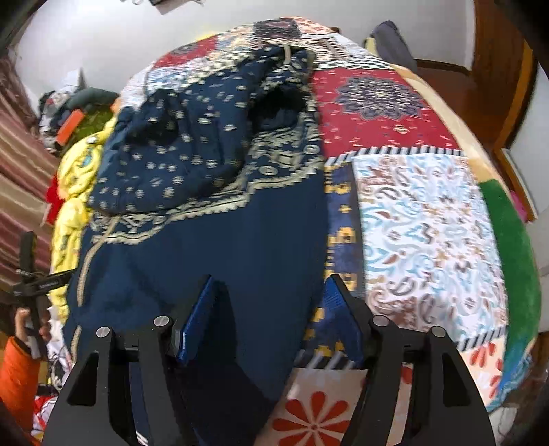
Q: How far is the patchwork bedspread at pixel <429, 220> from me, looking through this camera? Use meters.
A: 0.108
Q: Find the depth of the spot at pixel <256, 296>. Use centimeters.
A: 10.9
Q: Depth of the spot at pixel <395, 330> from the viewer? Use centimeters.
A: 6.2
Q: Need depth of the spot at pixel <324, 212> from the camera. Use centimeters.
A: 13.5
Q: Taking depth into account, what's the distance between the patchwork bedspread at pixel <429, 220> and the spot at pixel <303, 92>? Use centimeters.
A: 16.9
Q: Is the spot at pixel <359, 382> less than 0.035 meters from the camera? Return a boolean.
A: False
